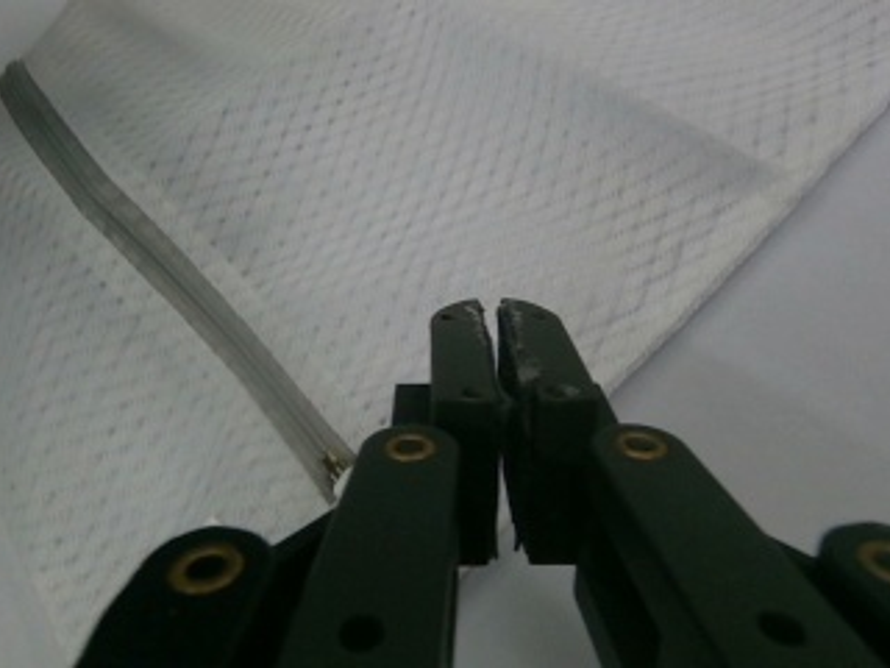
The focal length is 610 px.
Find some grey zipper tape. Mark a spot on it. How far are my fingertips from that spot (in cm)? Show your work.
Where the fingertips would meet: at (502, 368), depth ≈ 11.2 cm
Grey zipper tape: at (126, 226), depth ≈ 20.9 cm
Forward = object depth - fingertip depth = 20.9 - 11.2 = 9.7 cm
Right of the fingertips ≈ -12.3 cm
Down from the fingertips ≈ -4.4 cm
Straight-line distance = √(forward² + right² + down²) = √(9.7² + (-12.3)² + (-4.4)²) = 16.3 cm
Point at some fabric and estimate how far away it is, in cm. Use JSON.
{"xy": [393, 160], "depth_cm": 19.4}
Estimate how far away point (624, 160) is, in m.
0.172
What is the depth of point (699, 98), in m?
0.174
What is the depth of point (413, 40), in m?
0.217
